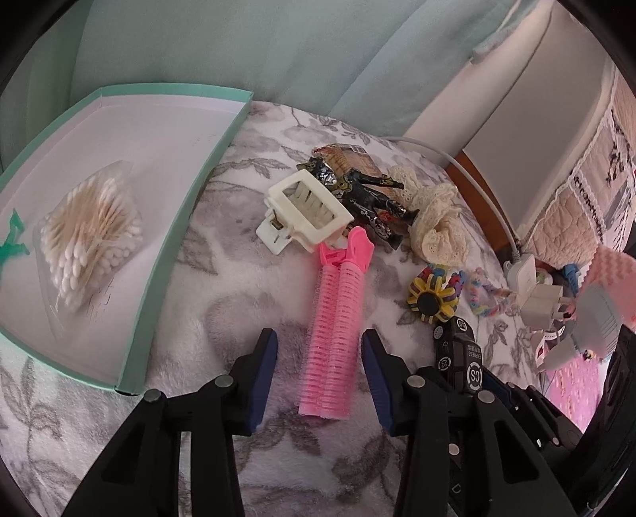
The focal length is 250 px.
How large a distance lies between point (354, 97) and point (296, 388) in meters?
0.337

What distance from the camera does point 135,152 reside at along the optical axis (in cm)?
15.0

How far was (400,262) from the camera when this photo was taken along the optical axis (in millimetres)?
188

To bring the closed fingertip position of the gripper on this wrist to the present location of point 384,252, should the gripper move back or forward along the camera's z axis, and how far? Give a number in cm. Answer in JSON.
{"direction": "forward", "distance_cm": 5.6}

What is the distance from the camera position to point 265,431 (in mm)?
96

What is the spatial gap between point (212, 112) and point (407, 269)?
263 millimetres

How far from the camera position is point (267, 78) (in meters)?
0.227

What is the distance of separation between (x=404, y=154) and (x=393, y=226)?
0.189m

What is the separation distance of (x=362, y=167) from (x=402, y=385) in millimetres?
185

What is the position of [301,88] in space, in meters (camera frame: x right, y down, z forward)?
(-0.020, -0.236, 0.249)

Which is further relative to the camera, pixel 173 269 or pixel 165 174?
pixel 165 174

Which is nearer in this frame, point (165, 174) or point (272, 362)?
point (272, 362)

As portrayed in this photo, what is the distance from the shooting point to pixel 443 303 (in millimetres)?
146

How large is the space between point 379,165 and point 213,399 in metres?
0.289

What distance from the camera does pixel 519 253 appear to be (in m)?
0.279

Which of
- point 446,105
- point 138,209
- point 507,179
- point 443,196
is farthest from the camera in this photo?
point 446,105

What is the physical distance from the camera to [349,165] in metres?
0.200

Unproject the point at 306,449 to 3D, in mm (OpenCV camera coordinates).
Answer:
(-5, 86, 97)

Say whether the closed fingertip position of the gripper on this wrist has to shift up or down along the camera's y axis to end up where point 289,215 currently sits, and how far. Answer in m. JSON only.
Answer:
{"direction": "up", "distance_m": 0.069}

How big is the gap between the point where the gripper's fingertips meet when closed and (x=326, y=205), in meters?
0.081

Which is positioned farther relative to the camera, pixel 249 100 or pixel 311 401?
pixel 249 100

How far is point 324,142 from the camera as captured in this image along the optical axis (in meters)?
0.255

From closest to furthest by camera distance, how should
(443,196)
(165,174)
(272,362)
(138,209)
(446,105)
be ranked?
(272,362) → (138,209) → (165,174) → (443,196) → (446,105)

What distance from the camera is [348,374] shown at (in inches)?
4.41

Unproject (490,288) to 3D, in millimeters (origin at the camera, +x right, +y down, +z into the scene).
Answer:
(192, 18, 220)

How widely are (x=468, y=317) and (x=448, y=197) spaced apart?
0.111 meters

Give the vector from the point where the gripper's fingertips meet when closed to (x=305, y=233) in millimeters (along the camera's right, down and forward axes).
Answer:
(-6, -58, 11)
